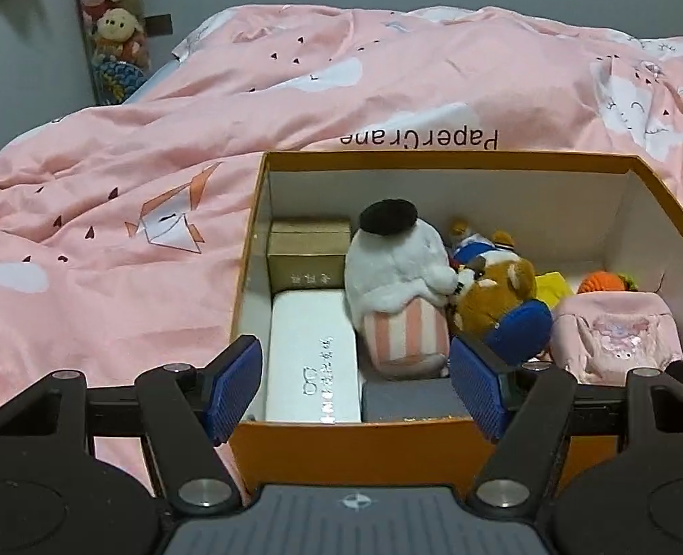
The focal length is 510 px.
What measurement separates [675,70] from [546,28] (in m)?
0.303

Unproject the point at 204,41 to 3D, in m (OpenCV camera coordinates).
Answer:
(-0.264, -0.440, 0.862)

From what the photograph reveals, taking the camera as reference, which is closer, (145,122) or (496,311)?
(496,311)

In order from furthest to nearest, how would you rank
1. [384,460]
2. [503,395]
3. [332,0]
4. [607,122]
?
1. [332,0]
2. [607,122]
3. [384,460]
4. [503,395]

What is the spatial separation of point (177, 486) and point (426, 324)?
0.260 metres

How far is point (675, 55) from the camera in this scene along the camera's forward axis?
2.891 ft

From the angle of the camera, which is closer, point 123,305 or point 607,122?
point 123,305

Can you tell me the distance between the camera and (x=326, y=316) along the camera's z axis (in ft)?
1.144

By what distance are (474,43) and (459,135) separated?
167mm

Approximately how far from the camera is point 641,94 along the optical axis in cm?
62.5

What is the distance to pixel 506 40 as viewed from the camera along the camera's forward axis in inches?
23.20

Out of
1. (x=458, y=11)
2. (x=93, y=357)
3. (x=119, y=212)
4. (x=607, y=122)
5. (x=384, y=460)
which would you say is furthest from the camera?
(x=458, y=11)

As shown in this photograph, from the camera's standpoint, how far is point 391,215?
32.4 centimetres

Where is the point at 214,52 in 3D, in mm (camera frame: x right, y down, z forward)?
(-202, -347, 719)

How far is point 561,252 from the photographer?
0.414 meters

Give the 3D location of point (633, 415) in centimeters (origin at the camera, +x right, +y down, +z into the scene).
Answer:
(4.9, 2.5, 7.5)

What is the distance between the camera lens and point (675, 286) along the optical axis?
308mm

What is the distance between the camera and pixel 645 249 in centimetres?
34.7

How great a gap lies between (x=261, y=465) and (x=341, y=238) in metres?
0.188

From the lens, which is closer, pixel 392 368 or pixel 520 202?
pixel 392 368

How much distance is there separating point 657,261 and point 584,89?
0.309 metres

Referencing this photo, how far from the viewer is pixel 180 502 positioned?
0.062 meters

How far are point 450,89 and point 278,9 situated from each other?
1.998ft
